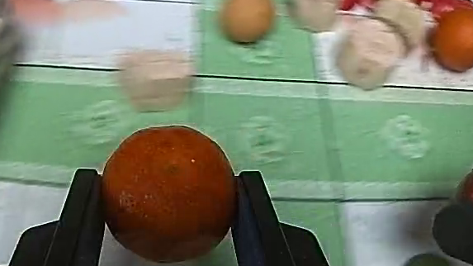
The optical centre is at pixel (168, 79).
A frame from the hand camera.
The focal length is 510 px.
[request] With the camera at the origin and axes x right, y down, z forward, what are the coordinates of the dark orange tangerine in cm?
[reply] (0.1, 2.7, 10.6)
